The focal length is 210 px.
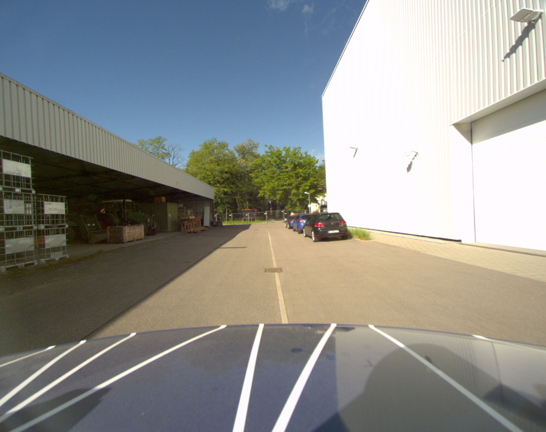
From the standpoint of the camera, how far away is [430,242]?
9587mm

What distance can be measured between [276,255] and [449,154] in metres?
7.57

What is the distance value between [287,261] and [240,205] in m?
45.9

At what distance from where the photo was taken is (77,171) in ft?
46.9

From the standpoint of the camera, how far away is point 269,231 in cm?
2133

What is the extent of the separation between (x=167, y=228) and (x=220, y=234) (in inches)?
235

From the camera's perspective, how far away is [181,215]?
72.5ft

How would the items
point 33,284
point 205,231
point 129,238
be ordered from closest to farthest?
1. point 33,284
2. point 129,238
3. point 205,231

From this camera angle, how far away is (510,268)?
552 centimetres

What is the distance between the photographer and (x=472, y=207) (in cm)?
818

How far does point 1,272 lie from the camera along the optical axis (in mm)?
5713

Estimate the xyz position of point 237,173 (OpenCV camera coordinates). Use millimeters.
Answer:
(-9828, -11421, 57091)

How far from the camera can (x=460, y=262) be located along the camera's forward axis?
630 cm

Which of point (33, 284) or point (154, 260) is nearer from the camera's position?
point (33, 284)

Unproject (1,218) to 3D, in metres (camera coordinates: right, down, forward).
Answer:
(-7.62, 0.07, 5.55)

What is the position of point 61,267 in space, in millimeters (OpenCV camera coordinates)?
(-7233, 1754, 6854)

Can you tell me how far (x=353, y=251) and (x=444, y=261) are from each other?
2847mm

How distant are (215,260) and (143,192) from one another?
76.7ft

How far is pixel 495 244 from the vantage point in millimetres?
7543

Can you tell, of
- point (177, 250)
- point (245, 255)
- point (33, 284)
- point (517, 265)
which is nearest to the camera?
point (33, 284)

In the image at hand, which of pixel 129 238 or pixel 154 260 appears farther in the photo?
pixel 129 238

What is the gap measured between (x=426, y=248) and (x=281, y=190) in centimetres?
3182
